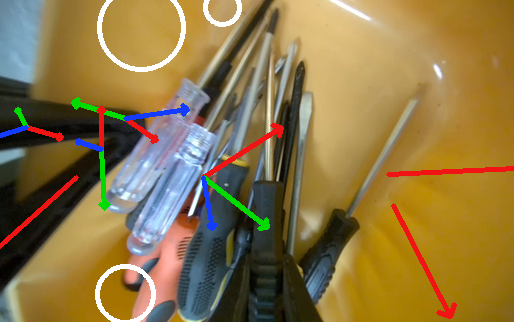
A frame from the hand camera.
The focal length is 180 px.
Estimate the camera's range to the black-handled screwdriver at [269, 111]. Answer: ~10 centimeters.
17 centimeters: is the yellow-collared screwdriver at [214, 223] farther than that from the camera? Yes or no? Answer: No.
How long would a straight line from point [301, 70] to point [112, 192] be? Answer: ~12 centimeters.
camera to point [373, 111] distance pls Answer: ~10 centimeters.
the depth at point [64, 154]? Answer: ~8 centimeters.
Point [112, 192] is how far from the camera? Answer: ~10 centimeters.
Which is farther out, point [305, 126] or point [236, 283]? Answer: Point [305, 126].
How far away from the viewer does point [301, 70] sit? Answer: ~10 centimeters.
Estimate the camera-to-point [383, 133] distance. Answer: ~10 centimeters.
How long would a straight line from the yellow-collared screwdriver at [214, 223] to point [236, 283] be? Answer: ~3 centimeters.
